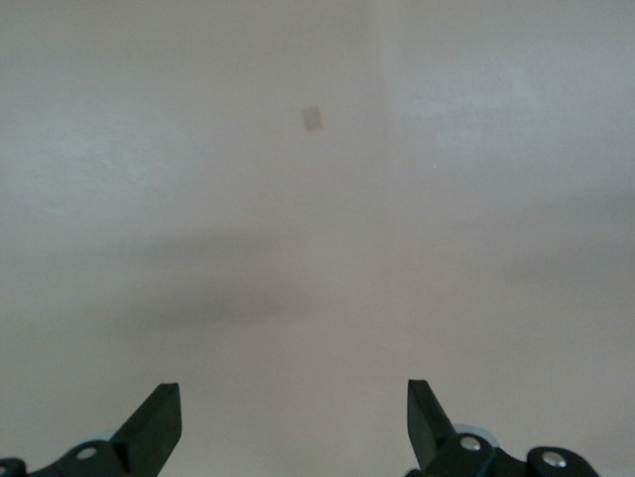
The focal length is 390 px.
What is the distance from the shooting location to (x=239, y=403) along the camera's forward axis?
0.598 meters

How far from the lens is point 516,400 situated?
22.94 inches

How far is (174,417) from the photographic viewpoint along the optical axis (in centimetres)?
14.6

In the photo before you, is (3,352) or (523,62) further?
(3,352)

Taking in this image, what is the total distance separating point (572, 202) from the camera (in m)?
0.513

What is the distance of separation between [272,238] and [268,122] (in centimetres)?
15.5

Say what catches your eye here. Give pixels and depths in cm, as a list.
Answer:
- bench (317, 249): 53.8 cm

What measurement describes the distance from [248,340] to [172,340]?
11.6cm

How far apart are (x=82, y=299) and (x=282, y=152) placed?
1.206 ft

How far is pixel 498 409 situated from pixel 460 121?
43.3cm

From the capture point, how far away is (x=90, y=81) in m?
0.496

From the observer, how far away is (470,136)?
0.498 meters

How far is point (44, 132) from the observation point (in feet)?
1.679

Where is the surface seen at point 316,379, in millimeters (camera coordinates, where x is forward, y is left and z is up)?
(584, 7, -207)

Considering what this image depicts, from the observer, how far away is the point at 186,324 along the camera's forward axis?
56.9 centimetres

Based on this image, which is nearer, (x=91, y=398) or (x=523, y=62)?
(x=523, y=62)

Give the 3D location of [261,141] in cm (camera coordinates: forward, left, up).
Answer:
(50.7, 7.8, 13.3)

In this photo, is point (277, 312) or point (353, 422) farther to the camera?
point (353, 422)
